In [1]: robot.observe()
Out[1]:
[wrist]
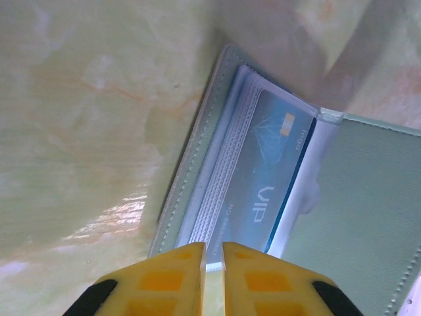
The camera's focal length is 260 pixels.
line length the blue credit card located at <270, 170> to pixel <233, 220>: 3 cm
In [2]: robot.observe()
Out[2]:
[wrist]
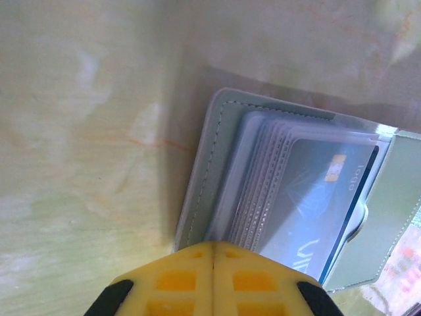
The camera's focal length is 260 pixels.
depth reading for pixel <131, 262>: 8 cm
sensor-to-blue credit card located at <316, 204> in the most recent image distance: 10 cm
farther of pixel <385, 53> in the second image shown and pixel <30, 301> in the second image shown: pixel <385, 53> in the second image shown
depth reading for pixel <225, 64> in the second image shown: 8 cm
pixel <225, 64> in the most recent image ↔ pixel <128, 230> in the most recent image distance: 6 cm
